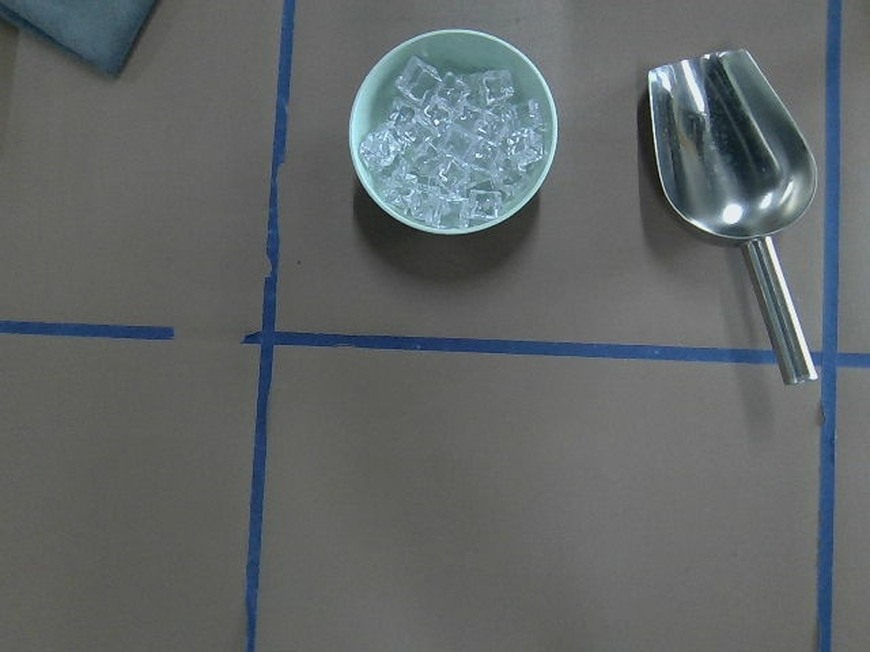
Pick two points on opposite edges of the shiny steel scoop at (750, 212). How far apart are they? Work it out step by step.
Real size ≈ 7.6 cm
Edges: (715, 235), (816, 170)
Apparent size = √((816 − 715)² + (235 − 170)²) = 120 px
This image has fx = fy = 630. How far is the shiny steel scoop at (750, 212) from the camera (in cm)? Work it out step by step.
Depth = focal length × real size ÷ apparent size = 630 × 7.6 ÷ 120 = 39.9 cm
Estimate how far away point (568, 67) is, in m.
0.459
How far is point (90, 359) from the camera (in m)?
0.474
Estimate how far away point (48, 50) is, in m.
0.488
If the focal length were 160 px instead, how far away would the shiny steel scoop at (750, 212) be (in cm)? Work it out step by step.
Depth = focal length × real size ÷ apparent size = 160 × 7.6 ÷ 120 = 10.1 cm
